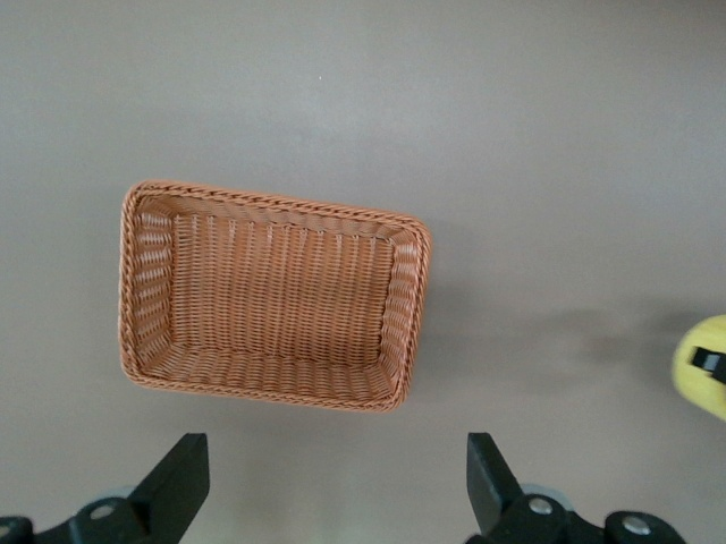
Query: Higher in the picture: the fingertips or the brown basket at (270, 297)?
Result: the brown basket at (270, 297)
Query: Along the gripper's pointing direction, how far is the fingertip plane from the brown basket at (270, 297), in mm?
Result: 395
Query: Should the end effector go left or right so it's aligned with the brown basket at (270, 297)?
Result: left
